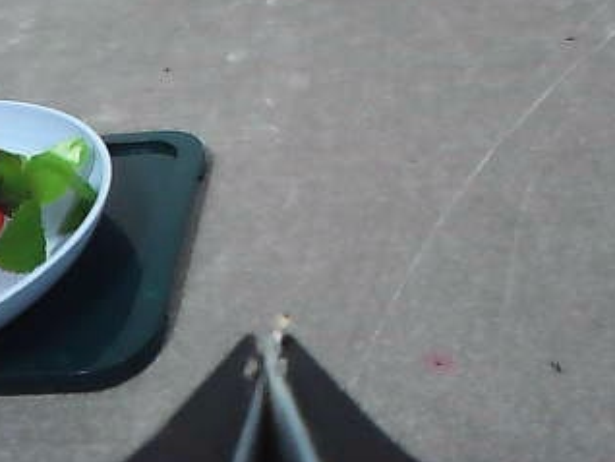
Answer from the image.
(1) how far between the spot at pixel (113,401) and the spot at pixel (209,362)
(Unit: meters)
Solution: Around 0.035 meters.
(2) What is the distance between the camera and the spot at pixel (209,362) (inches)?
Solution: Around 11.9 inches.
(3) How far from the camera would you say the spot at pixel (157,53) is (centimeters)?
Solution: Around 51.7 centimeters.
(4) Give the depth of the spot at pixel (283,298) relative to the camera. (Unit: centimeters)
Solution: Around 32.8 centimeters.
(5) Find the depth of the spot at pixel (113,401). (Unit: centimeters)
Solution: Around 29.2 centimeters.
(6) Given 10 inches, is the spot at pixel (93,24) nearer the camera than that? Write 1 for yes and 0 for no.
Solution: 0
